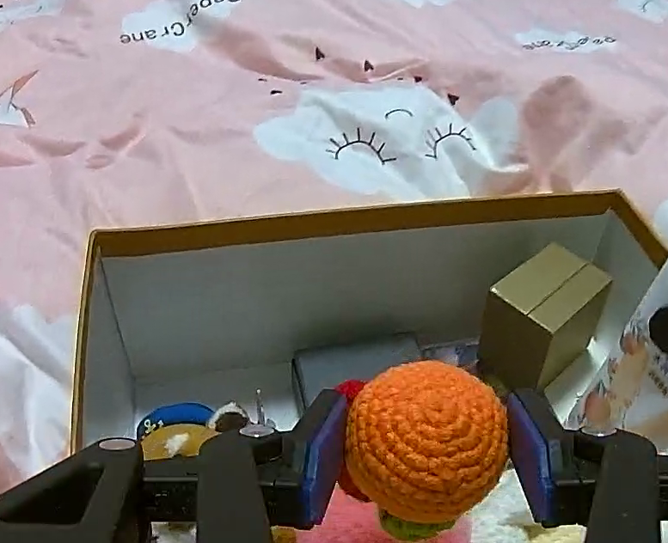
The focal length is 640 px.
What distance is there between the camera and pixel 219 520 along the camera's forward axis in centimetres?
8.0

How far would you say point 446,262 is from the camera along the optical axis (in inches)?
14.13

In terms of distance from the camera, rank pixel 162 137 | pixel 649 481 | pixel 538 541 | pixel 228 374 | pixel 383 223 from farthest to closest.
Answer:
pixel 162 137, pixel 228 374, pixel 383 223, pixel 538 541, pixel 649 481

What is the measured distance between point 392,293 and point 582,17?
2.684 ft

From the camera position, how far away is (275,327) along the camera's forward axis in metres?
0.365

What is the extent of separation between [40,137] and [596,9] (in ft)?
3.039

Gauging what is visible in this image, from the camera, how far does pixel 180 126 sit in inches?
21.01

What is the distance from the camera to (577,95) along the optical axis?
499 millimetres

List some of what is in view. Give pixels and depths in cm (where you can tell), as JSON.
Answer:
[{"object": "pink cloud-print duvet", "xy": [344, 67], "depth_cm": 67.8}, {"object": "small gold box", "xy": [546, 314], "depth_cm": 31.1}, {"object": "orange crocheted toy", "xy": [428, 439], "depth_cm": 14.1}, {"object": "open cardboard box", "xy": [344, 219], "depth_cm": 32.5}, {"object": "printed packet", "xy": [652, 382]}, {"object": "grey flat case", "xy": [355, 356], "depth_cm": 35.8}]

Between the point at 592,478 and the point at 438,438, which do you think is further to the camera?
the point at 438,438

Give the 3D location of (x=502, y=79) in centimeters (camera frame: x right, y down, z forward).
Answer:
(14.9, -17.4, 54.6)

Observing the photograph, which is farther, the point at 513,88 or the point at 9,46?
the point at 9,46

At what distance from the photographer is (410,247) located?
0.345m

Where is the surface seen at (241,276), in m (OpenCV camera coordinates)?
(-0.049, 0.003, 0.334)

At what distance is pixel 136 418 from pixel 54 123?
0.330 metres

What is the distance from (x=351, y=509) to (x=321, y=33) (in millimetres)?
613

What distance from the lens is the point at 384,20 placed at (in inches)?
30.95

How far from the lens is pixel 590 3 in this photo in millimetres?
1017
